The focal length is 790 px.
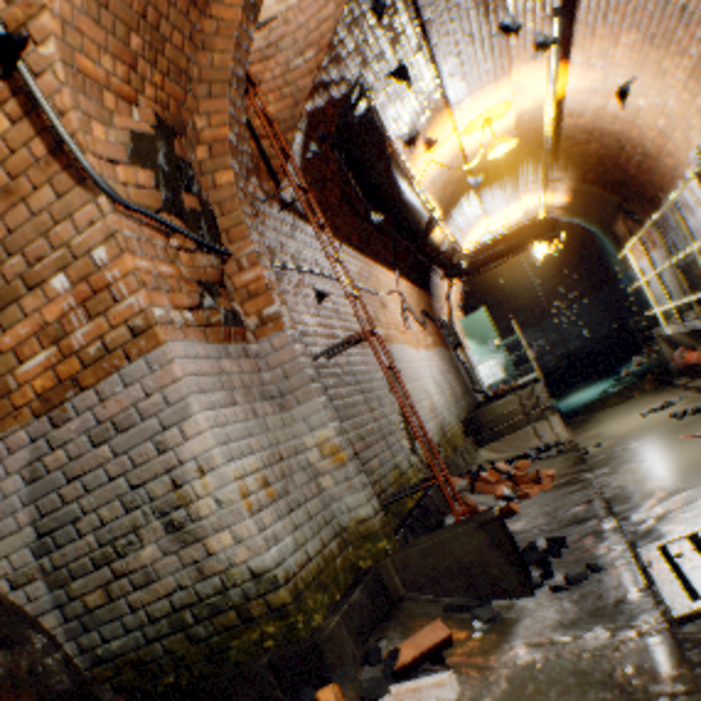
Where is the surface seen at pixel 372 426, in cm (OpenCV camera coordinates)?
(18, 71, 706)

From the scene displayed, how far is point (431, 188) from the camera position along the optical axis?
13.7m

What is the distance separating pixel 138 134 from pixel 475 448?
9.37 meters

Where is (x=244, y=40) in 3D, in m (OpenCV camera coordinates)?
(-0.69, -1.87, 5.21)

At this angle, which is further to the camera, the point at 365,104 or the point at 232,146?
the point at 365,104

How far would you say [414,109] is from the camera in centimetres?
1026

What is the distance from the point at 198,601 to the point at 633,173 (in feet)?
45.2

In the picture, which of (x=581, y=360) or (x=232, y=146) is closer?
(x=232, y=146)

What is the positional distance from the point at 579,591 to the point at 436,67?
6648 mm

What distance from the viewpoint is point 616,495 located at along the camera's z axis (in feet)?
23.8

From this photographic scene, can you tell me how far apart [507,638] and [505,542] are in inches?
29.5

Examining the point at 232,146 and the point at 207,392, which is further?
the point at 232,146

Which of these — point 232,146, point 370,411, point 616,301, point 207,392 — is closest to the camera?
point 207,392

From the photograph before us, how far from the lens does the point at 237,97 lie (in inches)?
205

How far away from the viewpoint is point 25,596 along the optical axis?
12.9ft

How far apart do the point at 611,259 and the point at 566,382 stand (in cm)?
405

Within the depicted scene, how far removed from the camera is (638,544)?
213 inches

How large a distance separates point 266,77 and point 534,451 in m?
6.54

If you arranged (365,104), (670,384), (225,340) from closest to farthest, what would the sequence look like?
(225,340) < (365,104) < (670,384)

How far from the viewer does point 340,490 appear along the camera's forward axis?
4.89 m

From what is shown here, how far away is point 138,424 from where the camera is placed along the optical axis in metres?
3.78

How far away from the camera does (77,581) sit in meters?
3.86

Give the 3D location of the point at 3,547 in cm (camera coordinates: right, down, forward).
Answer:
(-187, 106, 395)
